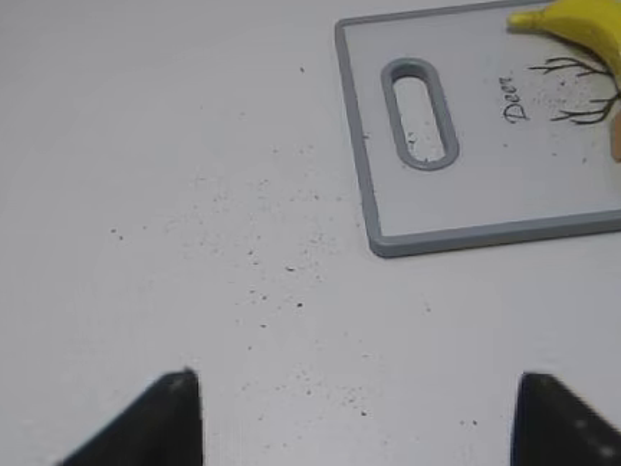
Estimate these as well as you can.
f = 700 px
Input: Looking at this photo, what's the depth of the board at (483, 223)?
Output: 16.2 inches
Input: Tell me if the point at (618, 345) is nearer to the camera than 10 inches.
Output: no
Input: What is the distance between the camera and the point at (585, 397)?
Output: 13.6 inches
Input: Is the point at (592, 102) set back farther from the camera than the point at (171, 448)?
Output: yes
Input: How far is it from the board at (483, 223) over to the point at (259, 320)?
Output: 5.6 inches
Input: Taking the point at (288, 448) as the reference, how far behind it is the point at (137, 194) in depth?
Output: 4.4 inches
